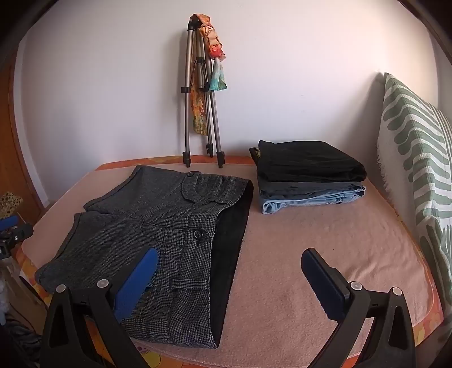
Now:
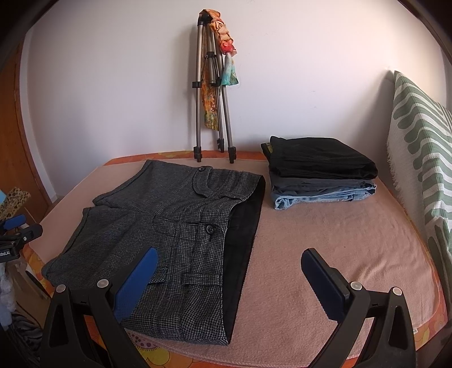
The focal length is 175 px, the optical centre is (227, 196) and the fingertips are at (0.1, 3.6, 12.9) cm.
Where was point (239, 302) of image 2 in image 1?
[227, 306]
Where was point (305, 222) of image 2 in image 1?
[293, 226]
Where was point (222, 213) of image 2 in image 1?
[209, 218]
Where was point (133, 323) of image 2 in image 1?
[124, 327]
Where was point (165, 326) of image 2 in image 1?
[154, 330]
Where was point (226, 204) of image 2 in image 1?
[213, 209]
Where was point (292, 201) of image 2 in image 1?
[280, 205]
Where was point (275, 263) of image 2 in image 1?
[262, 267]
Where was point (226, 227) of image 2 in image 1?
[213, 232]
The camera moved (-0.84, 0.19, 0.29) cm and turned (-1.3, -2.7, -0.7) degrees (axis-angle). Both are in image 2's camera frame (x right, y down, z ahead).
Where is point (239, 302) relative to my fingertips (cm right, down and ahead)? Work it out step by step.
Same point in image 1: (227, 306)
Lens distortion: too large to triangulate
Depth ~ 20.3 cm
Right of the camera ~ 1.7 cm
Down from the camera ~ 14.2 cm
From the fingertips = (right, down, depth) - fingertips = (1.7, 14.2, 20.3) - (0.1, 3.6, 12.9) = (1.6, 10.6, 7.4) cm
Between the fingers? no
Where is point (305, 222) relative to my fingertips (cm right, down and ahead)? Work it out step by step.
Same point in image 1: (293, 226)
Lens distortion: small
Without the rotation = (293, 226) rotated by (1.3, 2.7, 0.7) degrees = (302, 223)
Disparity in x = 302 - 305 = -3 px, too small to triangulate
Depth ~ 31.5 cm
Right of the camera ~ 15.2 cm
Down from the camera ~ 5.1 cm
From the fingertips = (right, down, depth) - fingertips = (15.2, 5.1, 31.5) - (0.1, 3.6, 12.9) = (15.1, 1.5, 18.6) cm
Between the fingers? no
